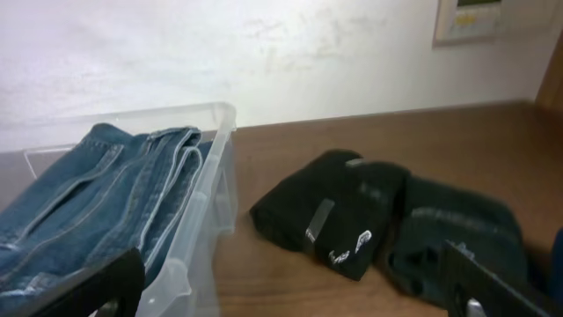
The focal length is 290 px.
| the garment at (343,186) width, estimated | 12.9 cm. |
